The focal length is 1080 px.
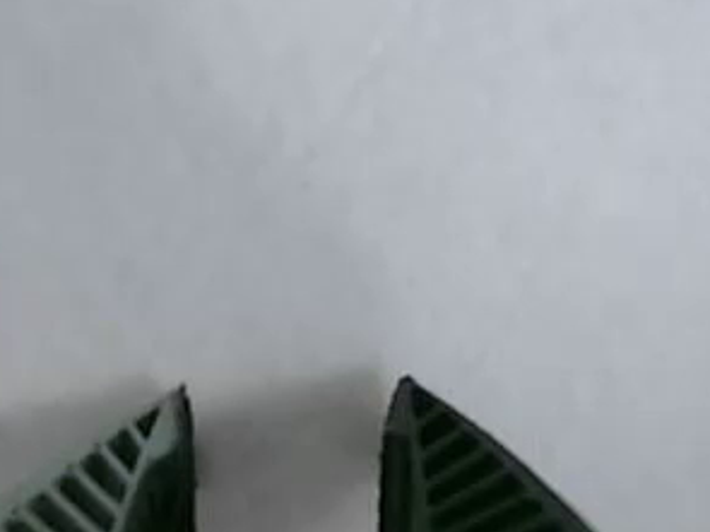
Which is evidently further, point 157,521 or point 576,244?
point 576,244

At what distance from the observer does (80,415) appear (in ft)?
0.438

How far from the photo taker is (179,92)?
0.133 meters

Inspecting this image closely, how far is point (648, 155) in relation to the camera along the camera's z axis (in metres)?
0.152

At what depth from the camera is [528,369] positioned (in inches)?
5.84

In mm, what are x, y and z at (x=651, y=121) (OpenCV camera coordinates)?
(40, -20, 152)

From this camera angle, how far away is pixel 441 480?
0.112 metres

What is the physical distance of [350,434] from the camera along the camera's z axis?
0.468ft

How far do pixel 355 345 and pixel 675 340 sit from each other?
4.5 cm

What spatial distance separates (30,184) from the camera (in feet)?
0.431

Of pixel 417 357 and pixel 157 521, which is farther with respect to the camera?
pixel 417 357

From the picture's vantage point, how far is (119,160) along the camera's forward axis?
0.440 ft

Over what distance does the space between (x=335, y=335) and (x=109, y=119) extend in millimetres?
40

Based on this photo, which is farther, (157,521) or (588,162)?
(588,162)

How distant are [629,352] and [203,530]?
6.2 cm

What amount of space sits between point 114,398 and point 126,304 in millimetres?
12

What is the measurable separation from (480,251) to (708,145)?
3.6 cm

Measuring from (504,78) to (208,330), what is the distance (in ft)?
0.171

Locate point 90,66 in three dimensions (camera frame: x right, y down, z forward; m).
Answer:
(-0.033, -0.025, 0.133)

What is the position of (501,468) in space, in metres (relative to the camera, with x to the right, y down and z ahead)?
(0.015, 0.020, 0.113)

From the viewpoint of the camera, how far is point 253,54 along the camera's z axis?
5.38 inches
